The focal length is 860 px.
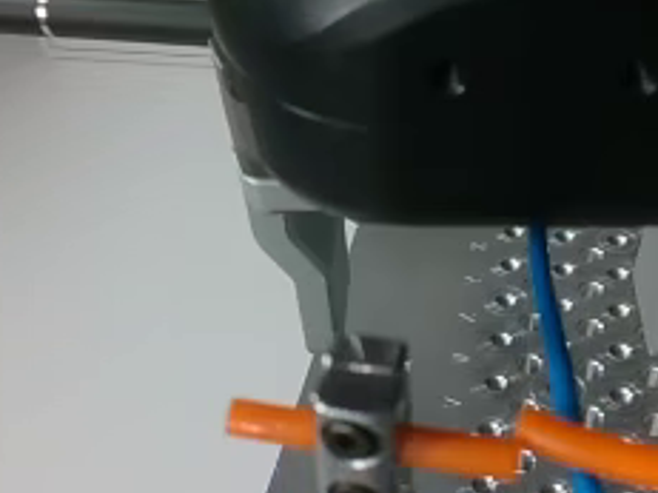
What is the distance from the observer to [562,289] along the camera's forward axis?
1.006ft

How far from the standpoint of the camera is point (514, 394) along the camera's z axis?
0.271m

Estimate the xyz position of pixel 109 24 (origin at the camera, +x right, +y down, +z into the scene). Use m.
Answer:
(-0.142, -0.145, 0.601)

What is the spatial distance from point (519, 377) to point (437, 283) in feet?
0.178

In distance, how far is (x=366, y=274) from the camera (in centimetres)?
32.4

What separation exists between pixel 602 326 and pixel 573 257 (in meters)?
0.037

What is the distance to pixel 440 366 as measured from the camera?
0.931 ft

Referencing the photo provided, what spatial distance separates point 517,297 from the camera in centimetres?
30.7

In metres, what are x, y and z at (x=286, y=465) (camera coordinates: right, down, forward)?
(-0.013, 0.066, 0.260)

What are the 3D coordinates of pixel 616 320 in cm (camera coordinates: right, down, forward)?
(10.0, 2.6, 29.1)

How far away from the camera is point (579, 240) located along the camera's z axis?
32.7 cm

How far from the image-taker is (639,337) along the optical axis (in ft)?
0.930

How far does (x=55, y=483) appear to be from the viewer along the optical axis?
2.674 ft

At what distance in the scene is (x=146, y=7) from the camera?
59.2cm
